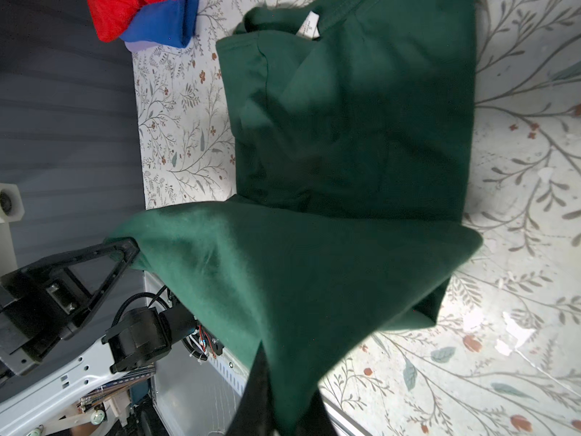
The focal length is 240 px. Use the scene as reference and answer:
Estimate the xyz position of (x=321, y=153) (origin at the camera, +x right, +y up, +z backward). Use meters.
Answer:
(0.029, 0.059, -0.236)

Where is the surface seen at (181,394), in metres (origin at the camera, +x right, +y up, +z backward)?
(-0.292, -0.441, -0.655)

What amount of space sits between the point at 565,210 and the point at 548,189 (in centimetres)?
1.4

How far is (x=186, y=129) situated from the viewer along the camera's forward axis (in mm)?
426

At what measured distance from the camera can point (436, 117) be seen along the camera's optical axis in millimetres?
181

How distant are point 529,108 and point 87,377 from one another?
59.7cm

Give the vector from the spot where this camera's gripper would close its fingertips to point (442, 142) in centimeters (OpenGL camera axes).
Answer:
(11.5, 10.1, -8.6)

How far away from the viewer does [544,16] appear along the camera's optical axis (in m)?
0.15

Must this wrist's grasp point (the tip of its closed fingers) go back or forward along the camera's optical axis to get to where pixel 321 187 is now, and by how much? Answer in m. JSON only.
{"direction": "forward", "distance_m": 0.145}

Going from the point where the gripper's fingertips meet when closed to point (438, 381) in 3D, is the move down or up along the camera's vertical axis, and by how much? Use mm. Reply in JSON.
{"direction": "down", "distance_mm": 86}

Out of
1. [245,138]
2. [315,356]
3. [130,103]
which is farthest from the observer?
[130,103]

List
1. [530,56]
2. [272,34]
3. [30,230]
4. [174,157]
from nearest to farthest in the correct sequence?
[530,56] < [272,34] < [174,157] < [30,230]

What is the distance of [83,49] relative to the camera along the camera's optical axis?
0.51m

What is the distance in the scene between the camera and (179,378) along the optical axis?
648mm

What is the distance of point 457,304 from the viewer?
201 mm

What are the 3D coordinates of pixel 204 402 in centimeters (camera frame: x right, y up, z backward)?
(-19.4, -39.2, -55.9)

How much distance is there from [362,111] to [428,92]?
4.9 centimetres

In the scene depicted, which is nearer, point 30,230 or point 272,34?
point 272,34

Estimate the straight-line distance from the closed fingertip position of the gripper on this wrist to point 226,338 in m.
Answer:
0.04

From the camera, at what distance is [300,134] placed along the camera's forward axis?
0.24 meters

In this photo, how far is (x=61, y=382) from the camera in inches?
14.52

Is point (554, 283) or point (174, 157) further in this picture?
point (174, 157)

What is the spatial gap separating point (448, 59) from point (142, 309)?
1.750 feet

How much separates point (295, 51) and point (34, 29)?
1.903 ft

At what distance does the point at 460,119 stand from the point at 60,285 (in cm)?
34.2

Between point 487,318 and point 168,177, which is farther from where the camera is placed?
point 168,177

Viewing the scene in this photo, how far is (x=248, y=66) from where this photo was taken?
0.28 meters
